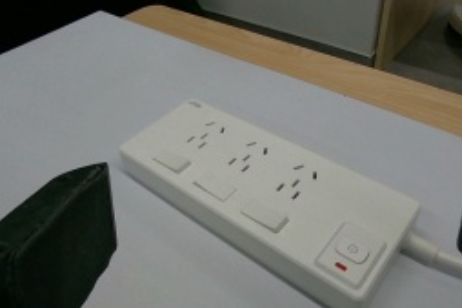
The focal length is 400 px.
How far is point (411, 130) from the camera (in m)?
0.350
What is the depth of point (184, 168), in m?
0.291
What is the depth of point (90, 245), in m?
0.081
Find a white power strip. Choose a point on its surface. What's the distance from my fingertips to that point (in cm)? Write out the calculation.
Where the fingertips would meet: pixel (283, 175), depth ≈ 11.2 cm
White power strip: pixel (268, 199), depth ≈ 26.5 cm
Ahead = object depth - fingertip depth = 26.5 - 11.2 = 15.3 cm
Right of the fingertips ≈ 0.2 cm
Down from the fingertips ≈ 2.5 cm
Straight-line distance = sqrt(ahead^2 + right^2 + down^2) = sqrt(15.3^2 + 0.2^2 + 2.5^2) = 15.5 cm
